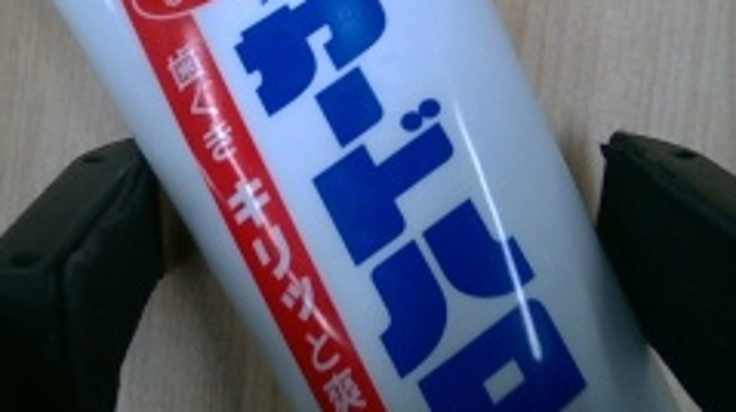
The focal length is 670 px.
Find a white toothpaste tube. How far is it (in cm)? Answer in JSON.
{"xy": [364, 142], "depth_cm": 7.2}
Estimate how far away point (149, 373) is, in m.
0.106
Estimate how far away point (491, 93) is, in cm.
7.4
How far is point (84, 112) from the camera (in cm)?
10.6
